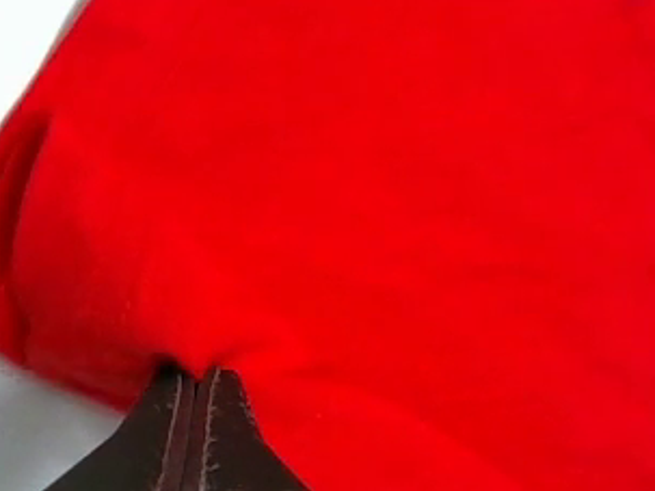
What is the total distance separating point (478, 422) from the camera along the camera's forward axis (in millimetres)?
226

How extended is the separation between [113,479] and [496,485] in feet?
0.54

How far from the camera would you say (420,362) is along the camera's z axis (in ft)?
0.69

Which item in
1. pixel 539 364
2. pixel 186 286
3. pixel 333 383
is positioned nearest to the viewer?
pixel 186 286

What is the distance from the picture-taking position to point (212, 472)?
94 mm

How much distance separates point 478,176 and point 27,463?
0.397 feet

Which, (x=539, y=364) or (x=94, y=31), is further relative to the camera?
(x=539, y=364)

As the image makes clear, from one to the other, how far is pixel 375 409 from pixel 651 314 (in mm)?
99

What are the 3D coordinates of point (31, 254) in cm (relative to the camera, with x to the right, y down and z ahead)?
(-5.1, 0.1, 14.2)

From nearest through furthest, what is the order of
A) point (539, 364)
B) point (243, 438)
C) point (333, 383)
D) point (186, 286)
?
point (243, 438)
point (186, 286)
point (333, 383)
point (539, 364)

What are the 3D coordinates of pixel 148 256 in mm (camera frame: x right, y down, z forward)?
(-34, 2, 156)

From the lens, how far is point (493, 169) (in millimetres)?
209

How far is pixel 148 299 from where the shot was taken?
154mm

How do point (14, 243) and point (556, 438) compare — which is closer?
point (14, 243)

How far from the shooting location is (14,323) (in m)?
0.15

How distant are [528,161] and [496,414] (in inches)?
2.63

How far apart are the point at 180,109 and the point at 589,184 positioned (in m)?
0.12

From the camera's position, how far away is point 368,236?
0.19m

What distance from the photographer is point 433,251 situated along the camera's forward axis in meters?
0.20

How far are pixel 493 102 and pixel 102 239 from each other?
10.1cm

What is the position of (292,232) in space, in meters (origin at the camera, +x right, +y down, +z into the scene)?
(-0.008, -0.003, 0.181)

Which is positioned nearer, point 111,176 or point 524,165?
point 111,176

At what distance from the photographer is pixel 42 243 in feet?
0.47
